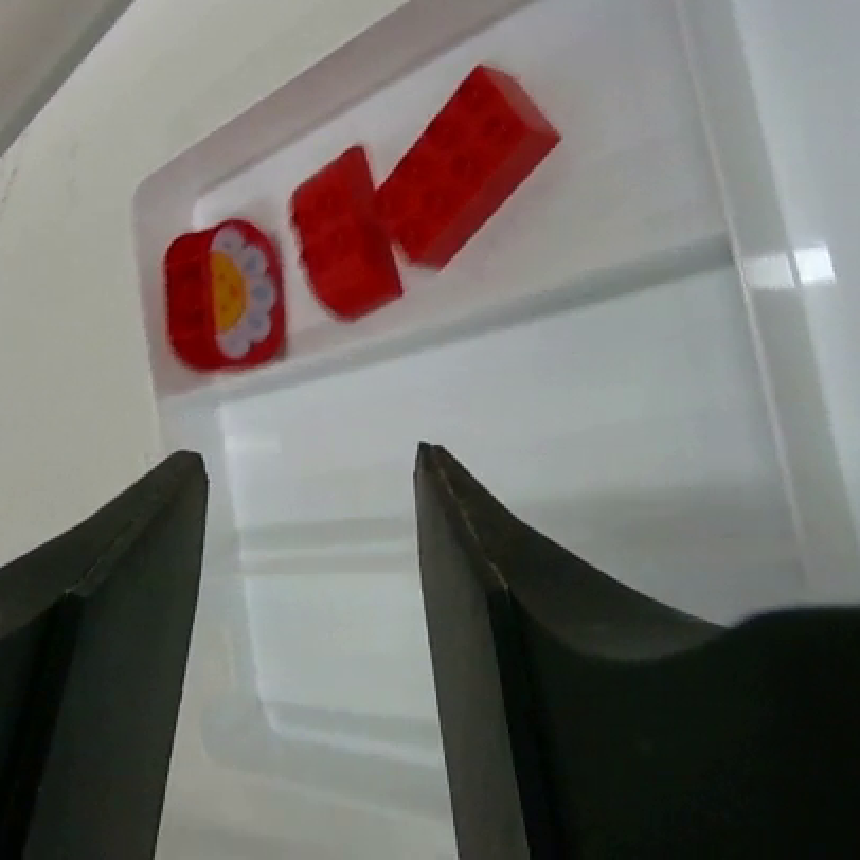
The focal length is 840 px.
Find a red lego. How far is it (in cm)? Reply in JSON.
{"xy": [484, 145], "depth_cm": 26.7}
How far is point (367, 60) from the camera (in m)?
0.302
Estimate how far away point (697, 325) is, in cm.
23.8
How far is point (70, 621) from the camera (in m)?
0.079
